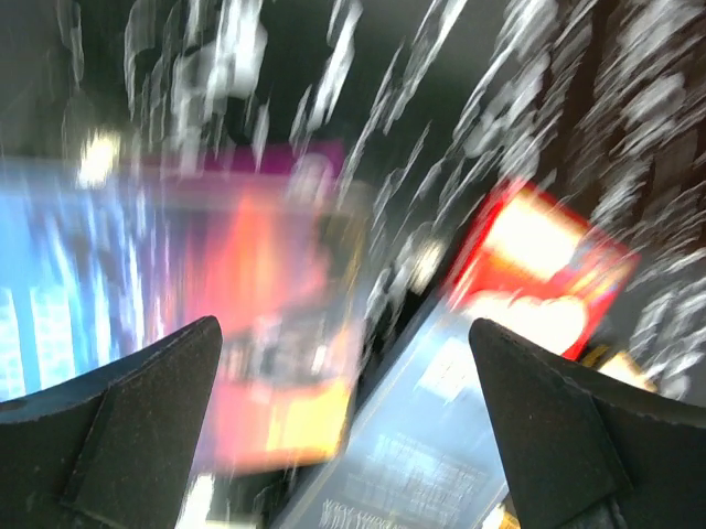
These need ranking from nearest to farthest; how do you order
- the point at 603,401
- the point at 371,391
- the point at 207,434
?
the point at 603,401 < the point at 207,434 < the point at 371,391

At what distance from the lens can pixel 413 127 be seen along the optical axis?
254 millimetres

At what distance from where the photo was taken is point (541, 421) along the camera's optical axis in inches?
3.77

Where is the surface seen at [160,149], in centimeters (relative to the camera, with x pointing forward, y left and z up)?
(21.7, 9.9, 6.1)

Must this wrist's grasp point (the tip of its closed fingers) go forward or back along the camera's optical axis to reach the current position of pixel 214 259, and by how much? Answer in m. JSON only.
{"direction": "forward", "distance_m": 0.038}

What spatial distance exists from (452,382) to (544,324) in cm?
8.6

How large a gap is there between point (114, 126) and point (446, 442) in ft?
0.887

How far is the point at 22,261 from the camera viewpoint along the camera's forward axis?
16.6cm

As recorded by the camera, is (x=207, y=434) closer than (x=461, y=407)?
Yes

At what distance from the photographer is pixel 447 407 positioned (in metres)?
0.277

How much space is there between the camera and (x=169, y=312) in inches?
7.46

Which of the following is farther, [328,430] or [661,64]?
[661,64]

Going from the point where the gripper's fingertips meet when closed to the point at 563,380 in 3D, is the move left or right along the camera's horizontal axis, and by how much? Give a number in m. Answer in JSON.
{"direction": "right", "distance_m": 0.045}

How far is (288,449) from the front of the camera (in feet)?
0.762

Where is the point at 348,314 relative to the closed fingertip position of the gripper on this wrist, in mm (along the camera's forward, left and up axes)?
(69, 1, -4)

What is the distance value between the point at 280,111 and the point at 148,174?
7.6cm

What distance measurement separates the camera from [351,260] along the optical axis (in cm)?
20.9

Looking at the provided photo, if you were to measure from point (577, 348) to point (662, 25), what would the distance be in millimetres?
231

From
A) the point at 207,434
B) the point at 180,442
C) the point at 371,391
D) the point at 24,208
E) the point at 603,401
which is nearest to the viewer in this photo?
the point at 603,401

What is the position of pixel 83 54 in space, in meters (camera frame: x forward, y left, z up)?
(0.197, 0.125, 0.099)

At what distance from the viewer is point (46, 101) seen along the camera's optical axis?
7.78 inches

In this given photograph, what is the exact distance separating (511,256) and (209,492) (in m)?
0.253

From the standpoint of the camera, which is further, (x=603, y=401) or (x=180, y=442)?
(x=180, y=442)

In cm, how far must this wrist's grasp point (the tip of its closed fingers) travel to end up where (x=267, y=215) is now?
6.8

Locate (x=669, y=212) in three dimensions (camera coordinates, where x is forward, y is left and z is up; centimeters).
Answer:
(33.7, -24.9, 4.5)

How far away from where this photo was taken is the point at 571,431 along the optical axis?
0.270ft

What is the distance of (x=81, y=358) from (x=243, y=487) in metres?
0.157
